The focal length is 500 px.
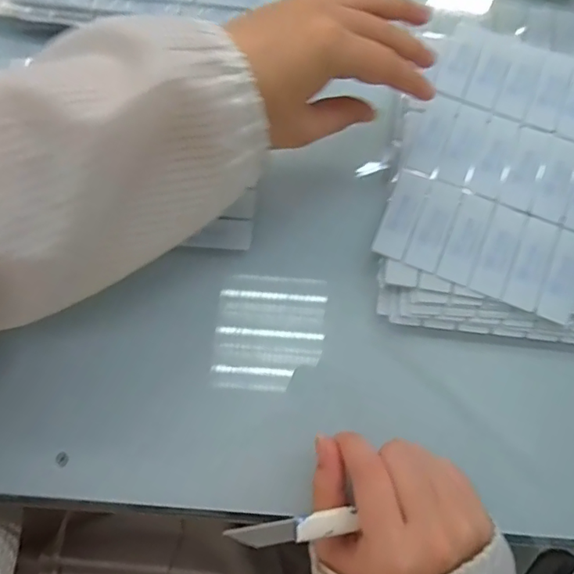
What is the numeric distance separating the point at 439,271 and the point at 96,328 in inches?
8.78

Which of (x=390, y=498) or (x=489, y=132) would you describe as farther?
(x=489, y=132)

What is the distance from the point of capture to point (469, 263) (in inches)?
12.27

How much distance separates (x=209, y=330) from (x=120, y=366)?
2.47 inches

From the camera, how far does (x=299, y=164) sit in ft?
1.105

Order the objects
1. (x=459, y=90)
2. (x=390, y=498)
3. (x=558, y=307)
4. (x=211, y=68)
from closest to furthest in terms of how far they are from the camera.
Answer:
(x=211, y=68)
(x=390, y=498)
(x=558, y=307)
(x=459, y=90)

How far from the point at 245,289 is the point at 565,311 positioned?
0.205 m

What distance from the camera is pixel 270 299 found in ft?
1.131

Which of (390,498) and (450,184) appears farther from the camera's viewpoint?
(450,184)

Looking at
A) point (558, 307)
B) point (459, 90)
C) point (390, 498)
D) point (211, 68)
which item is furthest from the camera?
point (459, 90)

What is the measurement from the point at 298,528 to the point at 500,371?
0.157m

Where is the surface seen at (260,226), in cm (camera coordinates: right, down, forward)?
(-1.7, -4.1, 33.4)

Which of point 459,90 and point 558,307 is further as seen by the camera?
point 459,90

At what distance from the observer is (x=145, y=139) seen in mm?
225

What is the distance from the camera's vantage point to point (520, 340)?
12.44 inches

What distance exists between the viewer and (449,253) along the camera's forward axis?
313mm

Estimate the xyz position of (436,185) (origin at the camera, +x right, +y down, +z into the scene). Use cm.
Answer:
(9.9, -6.7, 31.9)

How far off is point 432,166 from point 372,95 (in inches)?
2.80

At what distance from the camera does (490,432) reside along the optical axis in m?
0.310

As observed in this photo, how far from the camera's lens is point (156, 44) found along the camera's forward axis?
0.740ft

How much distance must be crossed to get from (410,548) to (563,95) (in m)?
0.303

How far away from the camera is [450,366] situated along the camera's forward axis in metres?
0.327

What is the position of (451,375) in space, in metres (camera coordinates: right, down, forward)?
(0.109, 0.057, 0.326)
